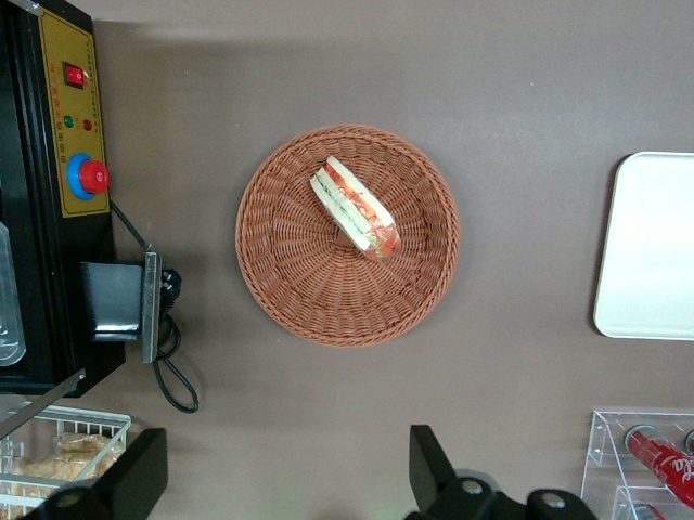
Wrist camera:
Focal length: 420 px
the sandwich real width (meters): 0.05
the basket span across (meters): 0.29
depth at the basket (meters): 0.60
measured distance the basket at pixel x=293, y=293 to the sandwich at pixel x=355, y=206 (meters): 0.17
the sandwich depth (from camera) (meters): 0.50
